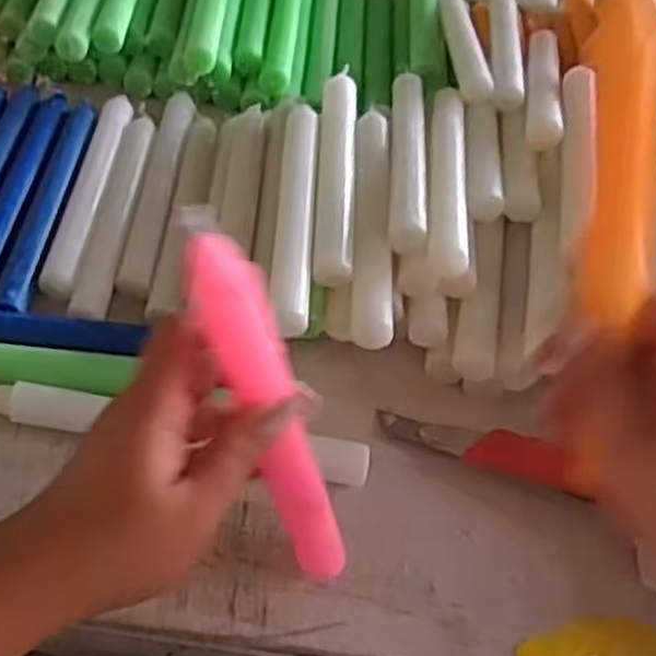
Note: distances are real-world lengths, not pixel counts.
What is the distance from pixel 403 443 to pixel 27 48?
15.77 inches

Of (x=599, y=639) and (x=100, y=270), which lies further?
(x=100, y=270)

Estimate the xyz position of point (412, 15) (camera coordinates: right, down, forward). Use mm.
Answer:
(70, -265, 735)

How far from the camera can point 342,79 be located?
612 mm

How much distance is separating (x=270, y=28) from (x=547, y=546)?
449 mm

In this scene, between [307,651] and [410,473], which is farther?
[410,473]

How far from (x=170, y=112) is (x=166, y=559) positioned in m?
0.405

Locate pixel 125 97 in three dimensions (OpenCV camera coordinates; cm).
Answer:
(-15.1, -17.2, 62.0)

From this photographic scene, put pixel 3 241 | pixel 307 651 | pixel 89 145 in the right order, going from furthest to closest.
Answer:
pixel 89 145, pixel 3 241, pixel 307 651

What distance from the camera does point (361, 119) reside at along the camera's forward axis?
58.6cm

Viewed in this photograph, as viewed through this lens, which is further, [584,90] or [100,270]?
[584,90]

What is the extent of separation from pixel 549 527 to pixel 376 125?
277mm

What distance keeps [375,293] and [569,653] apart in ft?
0.651

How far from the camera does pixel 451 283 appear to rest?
1.654ft

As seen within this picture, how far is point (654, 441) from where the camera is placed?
1.059ft

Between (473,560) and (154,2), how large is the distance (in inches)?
19.02

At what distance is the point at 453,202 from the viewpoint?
0.527m

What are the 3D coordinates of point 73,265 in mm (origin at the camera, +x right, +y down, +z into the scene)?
(-154, -38, 504)

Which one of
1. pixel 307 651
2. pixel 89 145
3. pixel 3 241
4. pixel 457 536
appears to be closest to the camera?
pixel 307 651

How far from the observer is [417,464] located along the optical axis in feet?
1.552

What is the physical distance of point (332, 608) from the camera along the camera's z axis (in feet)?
1.375

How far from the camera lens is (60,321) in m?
0.476

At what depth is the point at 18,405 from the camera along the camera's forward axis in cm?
43.5
